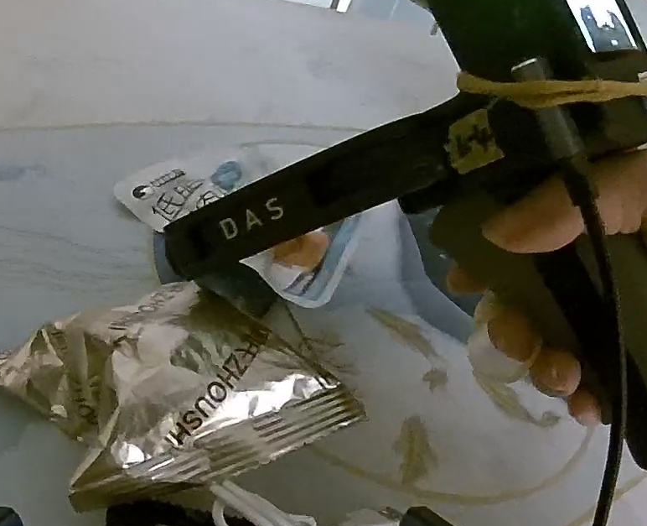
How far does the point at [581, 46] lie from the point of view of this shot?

5.2 inches

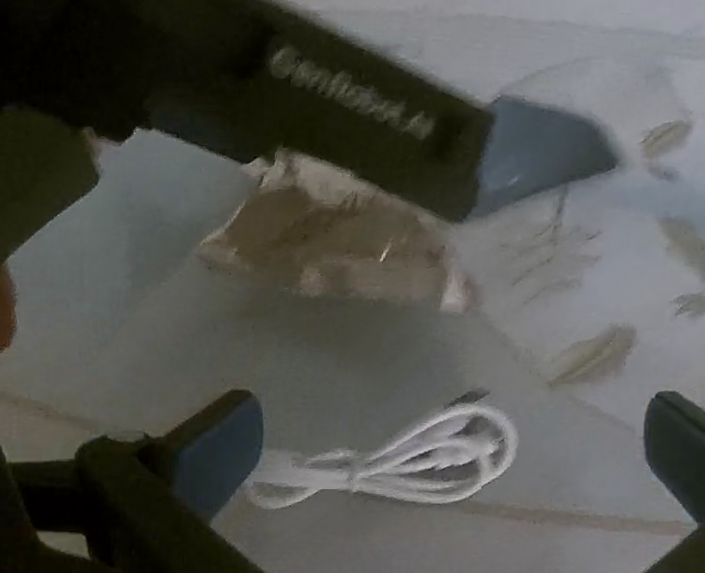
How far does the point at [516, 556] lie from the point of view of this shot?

6.8 inches

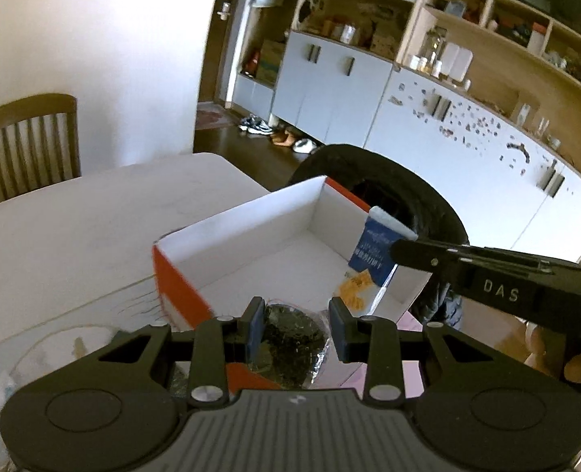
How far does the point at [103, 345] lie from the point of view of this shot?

10.8 inches

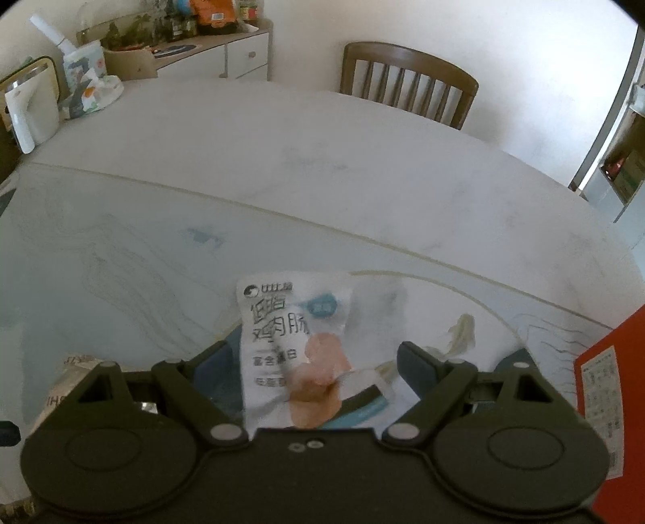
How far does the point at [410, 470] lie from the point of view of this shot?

1.7 inches

